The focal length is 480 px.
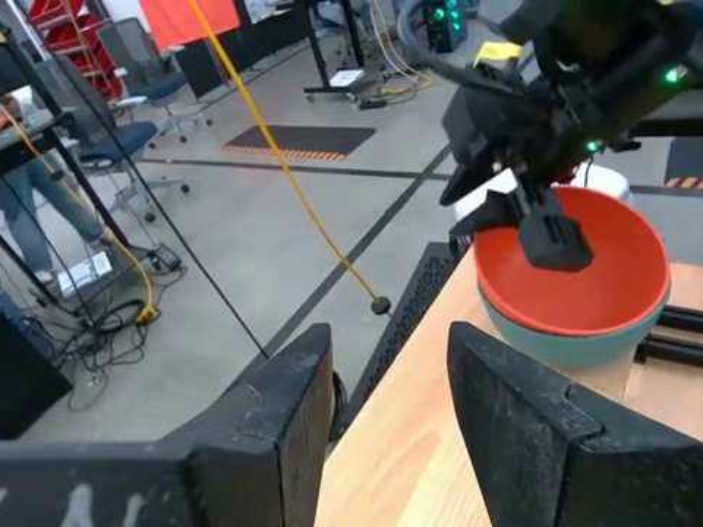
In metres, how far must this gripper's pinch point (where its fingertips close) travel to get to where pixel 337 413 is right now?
1.573

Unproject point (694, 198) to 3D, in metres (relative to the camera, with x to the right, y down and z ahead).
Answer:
(1.491, -0.283, 2.038)

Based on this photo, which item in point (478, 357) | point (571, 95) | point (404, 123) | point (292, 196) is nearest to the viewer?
point (478, 357)

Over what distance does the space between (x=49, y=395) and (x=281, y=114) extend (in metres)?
3.108

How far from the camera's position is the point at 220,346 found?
2.094 m

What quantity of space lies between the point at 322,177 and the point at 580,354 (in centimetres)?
288.5

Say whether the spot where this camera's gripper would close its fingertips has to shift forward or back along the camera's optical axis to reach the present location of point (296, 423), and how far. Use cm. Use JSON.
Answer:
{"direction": "back", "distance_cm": 4.3}

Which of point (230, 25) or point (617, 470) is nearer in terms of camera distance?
point (617, 470)

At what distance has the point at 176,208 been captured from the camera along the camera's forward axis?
3382 mm

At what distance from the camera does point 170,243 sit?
2.977 metres

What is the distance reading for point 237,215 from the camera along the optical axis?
3.030 m

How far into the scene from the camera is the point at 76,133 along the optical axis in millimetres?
2280

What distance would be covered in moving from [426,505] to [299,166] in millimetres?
3202

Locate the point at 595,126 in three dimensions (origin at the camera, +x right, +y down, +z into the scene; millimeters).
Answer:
(154, -86, 298)

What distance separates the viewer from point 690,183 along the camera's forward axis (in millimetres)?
2125

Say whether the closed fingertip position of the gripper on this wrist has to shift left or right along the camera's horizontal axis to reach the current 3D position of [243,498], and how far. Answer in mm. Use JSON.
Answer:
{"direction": "left", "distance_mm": 21}

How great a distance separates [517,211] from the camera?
0.339 m

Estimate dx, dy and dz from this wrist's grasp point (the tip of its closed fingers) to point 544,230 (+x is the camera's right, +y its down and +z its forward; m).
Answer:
(0.117, -0.042, 0.203)

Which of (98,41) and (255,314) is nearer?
(255,314)

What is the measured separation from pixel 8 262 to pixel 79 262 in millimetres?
353

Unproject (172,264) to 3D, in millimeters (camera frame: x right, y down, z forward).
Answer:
(-1019, 4, 2692)

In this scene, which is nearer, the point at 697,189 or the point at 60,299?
the point at 697,189

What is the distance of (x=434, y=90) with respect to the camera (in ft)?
12.639

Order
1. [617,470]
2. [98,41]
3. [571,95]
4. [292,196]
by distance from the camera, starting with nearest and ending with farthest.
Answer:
1. [617,470]
2. [571,95]
3. [292,196]
4. [98,41]

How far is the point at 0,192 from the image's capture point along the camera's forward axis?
229.8 centimetres

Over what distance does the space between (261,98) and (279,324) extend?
138.98 inches

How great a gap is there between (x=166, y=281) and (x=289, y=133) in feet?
6.035
